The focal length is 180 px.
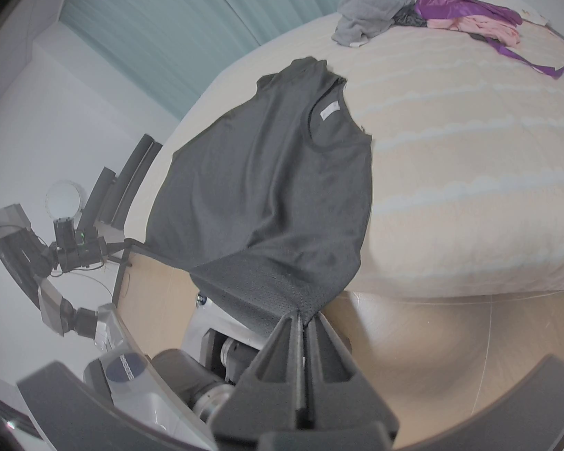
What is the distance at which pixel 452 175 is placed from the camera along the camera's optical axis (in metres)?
0.117

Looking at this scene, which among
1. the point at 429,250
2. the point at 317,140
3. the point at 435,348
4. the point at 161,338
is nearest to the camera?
the point at 429,250

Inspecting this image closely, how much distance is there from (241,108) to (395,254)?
486mm

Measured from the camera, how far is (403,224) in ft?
0.444

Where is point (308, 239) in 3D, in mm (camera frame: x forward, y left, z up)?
(167, -25, -14)

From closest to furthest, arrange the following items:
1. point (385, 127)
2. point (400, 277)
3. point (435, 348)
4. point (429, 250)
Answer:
point (429, 250), point (400, 277), point (385, 127), point (435, 348)

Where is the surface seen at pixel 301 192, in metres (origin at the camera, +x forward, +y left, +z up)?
(0.205, -0.022, 0.038)

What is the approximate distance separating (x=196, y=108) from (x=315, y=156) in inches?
40.77

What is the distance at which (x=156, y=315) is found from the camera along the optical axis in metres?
1.114

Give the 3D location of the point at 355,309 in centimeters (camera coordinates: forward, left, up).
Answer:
(48.5, -21.7, -25.5)

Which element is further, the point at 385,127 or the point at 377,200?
the point at 385,127

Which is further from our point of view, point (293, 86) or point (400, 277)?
point (293, 86)

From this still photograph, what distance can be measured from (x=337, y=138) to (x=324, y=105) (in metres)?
0.090

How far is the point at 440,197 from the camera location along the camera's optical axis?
0.120 meters

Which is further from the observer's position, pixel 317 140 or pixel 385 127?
pixel 317 140

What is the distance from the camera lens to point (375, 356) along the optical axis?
1.272 ft

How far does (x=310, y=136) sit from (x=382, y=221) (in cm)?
15.7

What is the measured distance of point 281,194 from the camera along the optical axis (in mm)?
214

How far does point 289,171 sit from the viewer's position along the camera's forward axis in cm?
22.4

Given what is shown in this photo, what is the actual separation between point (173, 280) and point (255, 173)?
1.198 m

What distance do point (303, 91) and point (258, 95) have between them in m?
0.159

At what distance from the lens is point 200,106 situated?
2.695ft

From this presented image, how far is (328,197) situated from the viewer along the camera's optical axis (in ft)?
0.593
